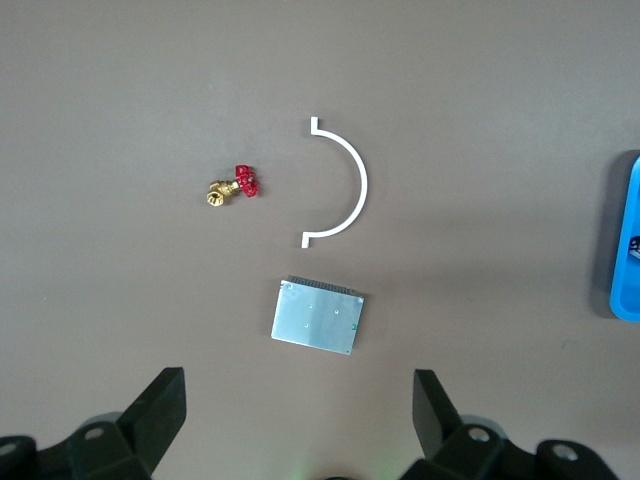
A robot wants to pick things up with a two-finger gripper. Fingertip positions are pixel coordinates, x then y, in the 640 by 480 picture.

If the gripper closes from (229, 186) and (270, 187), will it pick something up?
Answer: Yes

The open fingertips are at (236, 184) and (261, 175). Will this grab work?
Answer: Yes

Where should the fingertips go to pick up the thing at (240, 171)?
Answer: [[237, 185], [261, 176]]

